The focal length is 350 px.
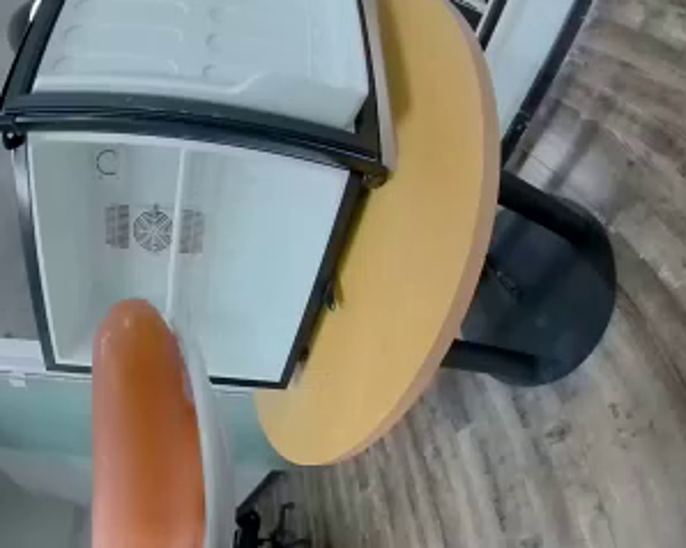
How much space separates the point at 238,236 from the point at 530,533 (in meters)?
1.063

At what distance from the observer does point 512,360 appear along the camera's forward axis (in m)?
0.957

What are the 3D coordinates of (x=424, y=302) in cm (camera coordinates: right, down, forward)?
(8.6, 2.8, 38.7)

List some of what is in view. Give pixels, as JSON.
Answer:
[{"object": "plate", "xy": [208, 491]}]

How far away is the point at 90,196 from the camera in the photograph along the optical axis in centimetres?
54.6

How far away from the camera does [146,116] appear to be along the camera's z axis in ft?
1.114

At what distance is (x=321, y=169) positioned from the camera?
48.5 cm

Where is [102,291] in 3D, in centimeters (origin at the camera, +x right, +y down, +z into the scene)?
(-49.3, 0.9, 62.3)

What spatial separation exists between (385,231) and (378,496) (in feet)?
4.427

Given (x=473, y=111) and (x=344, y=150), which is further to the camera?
(x=344, y=150)

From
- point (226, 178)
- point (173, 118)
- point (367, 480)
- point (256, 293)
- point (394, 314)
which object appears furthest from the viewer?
point (367, 480)

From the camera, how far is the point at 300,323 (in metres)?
0.567

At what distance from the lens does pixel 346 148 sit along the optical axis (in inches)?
17.40

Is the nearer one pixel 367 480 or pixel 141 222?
pixel 141 222

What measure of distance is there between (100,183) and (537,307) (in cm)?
112.2

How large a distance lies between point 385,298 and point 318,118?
0.224 m

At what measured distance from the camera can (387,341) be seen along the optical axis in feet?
1.408

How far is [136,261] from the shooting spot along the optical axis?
0.628 metres
